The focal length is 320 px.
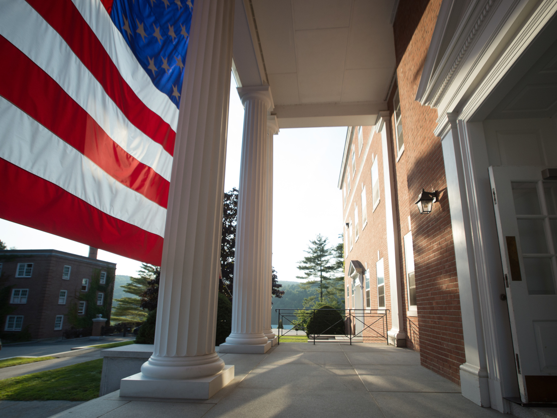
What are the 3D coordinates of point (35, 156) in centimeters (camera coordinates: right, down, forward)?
(-248, -54, 340)

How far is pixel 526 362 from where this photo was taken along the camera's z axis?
10.3 ft

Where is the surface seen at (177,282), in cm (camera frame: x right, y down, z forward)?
(-118, 86, 383)

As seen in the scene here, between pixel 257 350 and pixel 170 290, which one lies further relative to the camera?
pixel 257 350

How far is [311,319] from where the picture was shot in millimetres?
15956

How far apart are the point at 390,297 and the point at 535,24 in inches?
372

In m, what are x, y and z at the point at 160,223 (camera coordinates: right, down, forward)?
(-2.00, 0.25, 5.56)

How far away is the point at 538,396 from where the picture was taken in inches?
121

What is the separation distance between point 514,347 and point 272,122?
9605 millimetres

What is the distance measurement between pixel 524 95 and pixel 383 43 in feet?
21.4

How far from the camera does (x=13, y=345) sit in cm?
3788

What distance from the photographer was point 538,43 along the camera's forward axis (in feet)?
9.07

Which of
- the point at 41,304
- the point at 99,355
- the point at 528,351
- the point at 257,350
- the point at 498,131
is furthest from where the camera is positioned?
the point at 41,304

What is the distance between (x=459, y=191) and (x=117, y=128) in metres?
4.76

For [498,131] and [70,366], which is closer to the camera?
[498,131]

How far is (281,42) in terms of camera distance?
910cm

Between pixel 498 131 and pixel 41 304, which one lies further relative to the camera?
pixel 41 304

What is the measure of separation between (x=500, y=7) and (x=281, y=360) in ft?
21.3

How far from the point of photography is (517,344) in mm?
3185

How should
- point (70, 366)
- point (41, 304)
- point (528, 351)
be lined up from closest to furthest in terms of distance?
point (528, 351) < point (70, 366) < point (41, 304)

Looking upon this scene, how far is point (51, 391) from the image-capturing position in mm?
13577

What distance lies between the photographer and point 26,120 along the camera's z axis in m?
3.35

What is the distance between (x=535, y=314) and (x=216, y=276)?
12.0 ft
